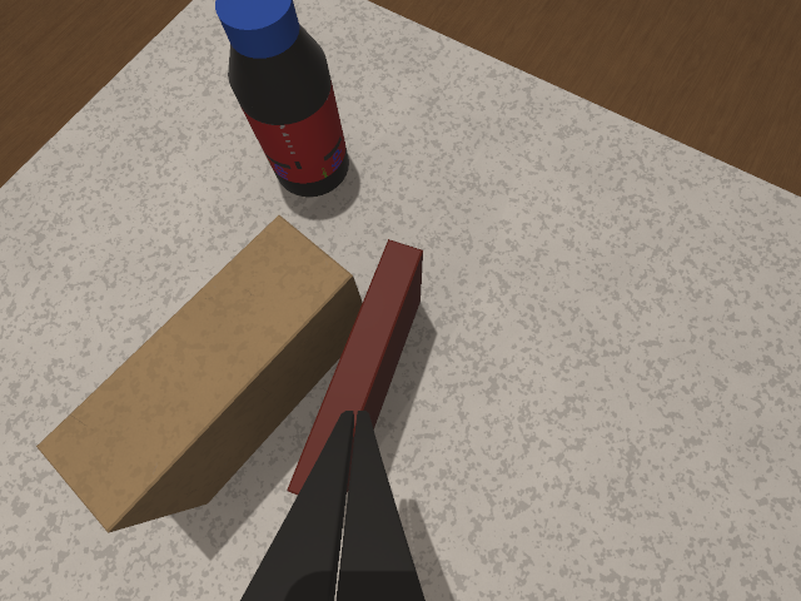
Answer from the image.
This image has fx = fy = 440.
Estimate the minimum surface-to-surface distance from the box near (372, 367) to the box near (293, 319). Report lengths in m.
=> 0.006
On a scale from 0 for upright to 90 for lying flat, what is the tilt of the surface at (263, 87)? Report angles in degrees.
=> 25
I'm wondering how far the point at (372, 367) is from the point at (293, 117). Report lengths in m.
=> 0.122
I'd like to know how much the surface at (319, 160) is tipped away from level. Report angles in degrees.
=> 90
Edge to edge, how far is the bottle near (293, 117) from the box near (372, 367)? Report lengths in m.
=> 0.076
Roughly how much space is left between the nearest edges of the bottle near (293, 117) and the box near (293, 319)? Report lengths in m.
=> 0.053
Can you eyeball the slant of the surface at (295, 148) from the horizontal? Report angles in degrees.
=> 90
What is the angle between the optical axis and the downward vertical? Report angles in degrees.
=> 18
